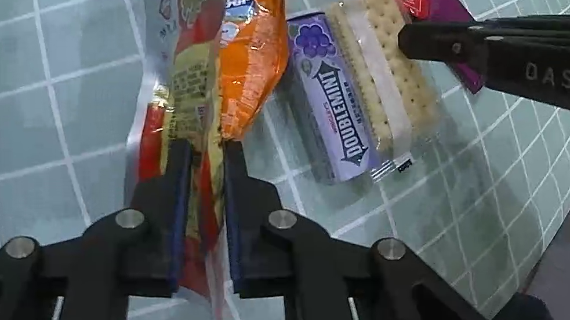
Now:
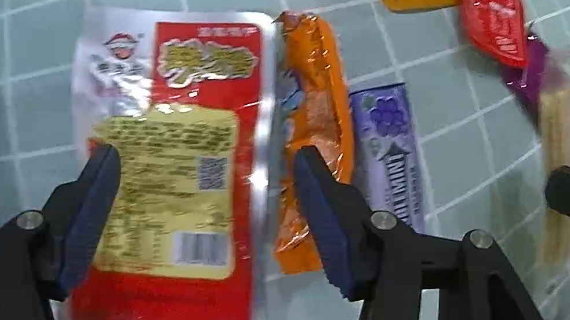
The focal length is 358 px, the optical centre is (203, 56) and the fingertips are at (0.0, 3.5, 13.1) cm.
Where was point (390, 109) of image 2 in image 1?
[315, 34]
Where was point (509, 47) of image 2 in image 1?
out of view
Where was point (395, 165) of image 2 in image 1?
[329, 81]
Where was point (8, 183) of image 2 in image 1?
out of view
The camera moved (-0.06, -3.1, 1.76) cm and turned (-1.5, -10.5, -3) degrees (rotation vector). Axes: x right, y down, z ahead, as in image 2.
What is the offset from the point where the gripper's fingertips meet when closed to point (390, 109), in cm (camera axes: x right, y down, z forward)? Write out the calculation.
Same point in image 1: (315, 34)
Lens distortion: too large to triangulate
Estimated depth ≈ 14.3 cm
Right of the camera ≈ 8.4 cm
Down from the camera ≈ 2.4 cm
From the fingertips = (right, down, depth) - fingertips = (8.4, 2.4, 14.3) - (0.0, 3.5, 13.1) = (8.4, -1.1, 1.2) cm
Between the fingers? no
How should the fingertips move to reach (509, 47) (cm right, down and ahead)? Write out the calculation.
Same point in image 1: out of view, so can't triangulate
Estimated depth ≈ 14.7 cm
Right of the camera ≈ 17.4 cm
Down from the camera ≈ -0.5 cm
From the fingertips = (right, down, depth) - fingertips = (17.4, -0.5, 14.7) - (0.0, 3.5, 13.1) = (17.4, -4.0, 1.6) cm
Between the fingers? no
